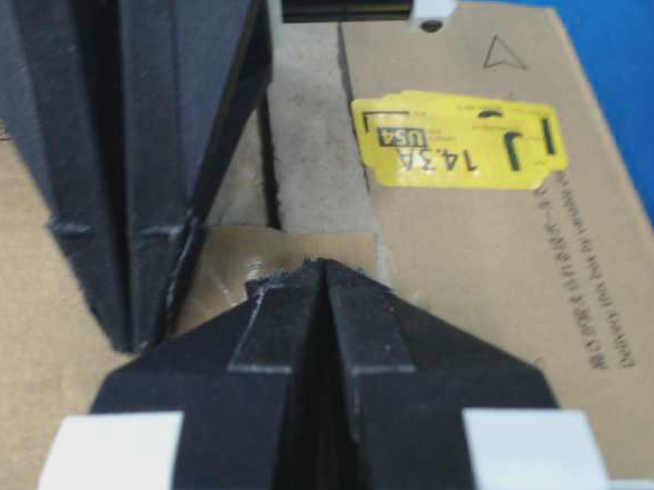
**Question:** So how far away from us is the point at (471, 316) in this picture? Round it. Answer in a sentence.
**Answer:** The estimated depth of the point at (471, 316) from the camera is 0.18 m.

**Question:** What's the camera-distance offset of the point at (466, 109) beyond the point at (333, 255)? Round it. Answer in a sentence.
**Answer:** Compared with the point at (333, 255), the point at (466, 109) is farther from the lens by 0.04 m.

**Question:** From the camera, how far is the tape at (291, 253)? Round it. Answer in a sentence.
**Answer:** Seen from the camera, the tape at (291, 253) lies at a depth of 0.17 m.

